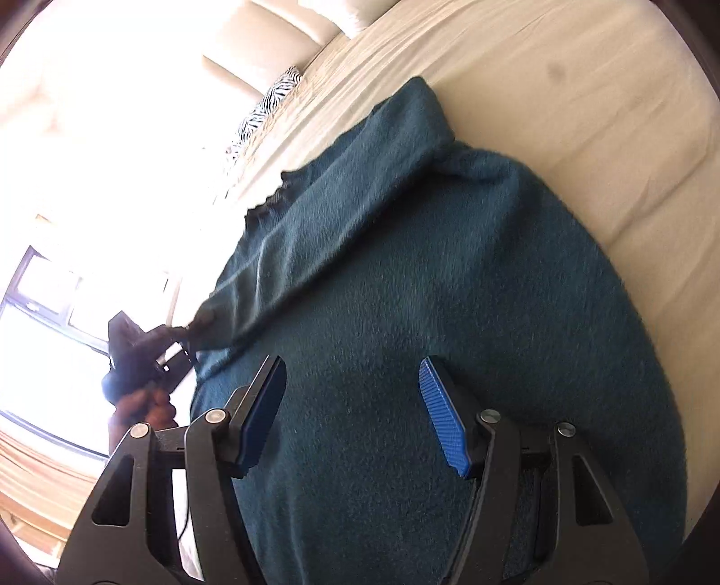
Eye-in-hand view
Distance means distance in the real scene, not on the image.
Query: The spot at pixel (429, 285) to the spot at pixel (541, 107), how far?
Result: The distance is about 15.1 centimetres.
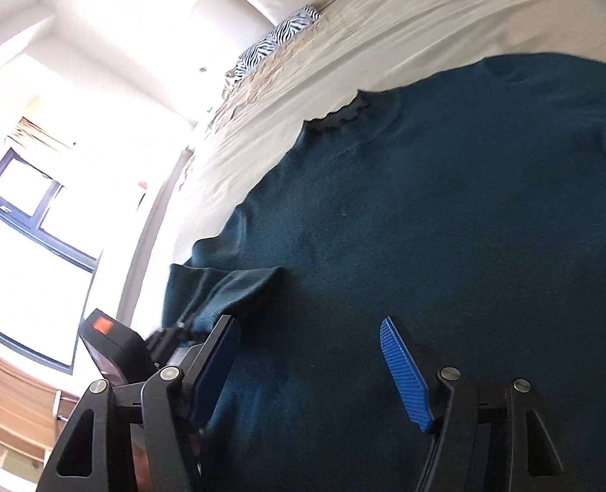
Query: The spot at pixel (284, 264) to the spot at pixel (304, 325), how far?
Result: The distance is about 6.2 centimetres.
